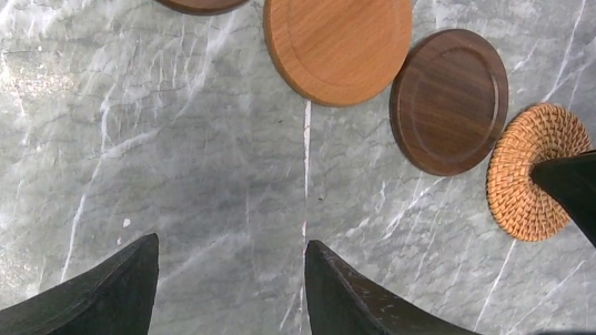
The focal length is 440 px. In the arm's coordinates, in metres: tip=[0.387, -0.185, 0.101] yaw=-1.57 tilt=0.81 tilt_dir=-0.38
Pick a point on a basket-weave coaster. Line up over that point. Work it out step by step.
Basket-weave coaster: at (546, 132)
Where the gripper would land: (178, 207)
Gap right in the picture ≈ 0.257 m
Gap up in the picture ≈ 0.043 m
Picture right, in the arm's axes = (cos(yaw), sin(yaw)) = (cos(-1.57), sin(-1.57)) = (0.001, -1.000)
Picture up, in the arm's axes = (-sin(yaw), cos(yaw)) = (1.000, 0.001)
Move = gap right × picture right + gap up × picture up = 0.257 × (0.001, -1.000) + 0.043 × (1.000, 0.001) = (0.043, -0.257) m
Goal = tip + move = (0.387, -0.185) + (0.043, -0.257) = (0.430, -0.442) m
Distance to move = √(0.043² + (-0.257)²) = 0.261 m
Lined up before the move (within 0.02 m)? 0.261 ≥ 0.02, so no
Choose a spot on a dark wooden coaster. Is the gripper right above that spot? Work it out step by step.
Dark wooden coaster: at (451, 88)
Where the gripper would land: (178, 207)
Gap right in the picture ≈ 0.167 m
Gap up in the picture ≈ 0.068 m
Picture right, in the arm's axes = (cos(yaw), sin(yaw)) = (cos(-1.57), sin(-1.57)) = (0.001, -1.000)
Picture up, in the arm's axes = (-sin(yaw), cos(yaw)) = (1.000, 0.001)
Move = gap right × picture right + gap up × picture up = 0.167 × (0.001, -1.000) + 0.068 × (1.000, 0.001) = (0.068, -0.167) m
Goal = tip + move = (0.387, -0.185) + (0.068, -0.167) = (0.455, -0.352) m
Distance to move = √(0.068² + (-0.167)²) = 0.180 m
Lined up (within 0.02 m)? 0.180 ≥ 0.02, so no
